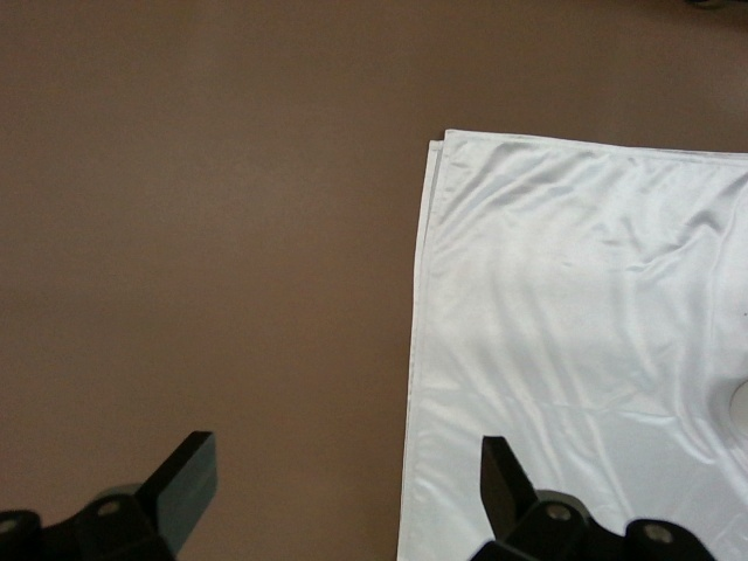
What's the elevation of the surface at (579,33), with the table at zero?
0.0 cm
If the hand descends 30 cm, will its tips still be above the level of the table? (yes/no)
yes
